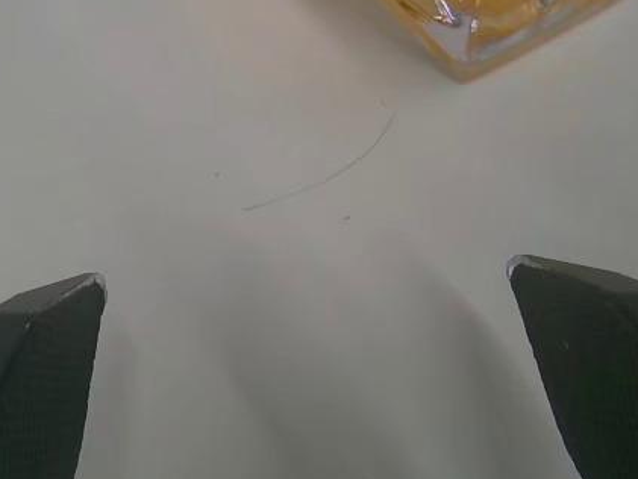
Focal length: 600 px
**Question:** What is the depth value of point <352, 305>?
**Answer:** 0.124 meters

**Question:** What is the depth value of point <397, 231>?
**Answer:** 0.132 meters

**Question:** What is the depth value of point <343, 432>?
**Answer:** 0.112 meters

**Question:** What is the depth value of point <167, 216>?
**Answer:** 0.138 meters

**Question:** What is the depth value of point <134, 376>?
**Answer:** 0.119 meters

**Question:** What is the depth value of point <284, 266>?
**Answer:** 0.130 meters

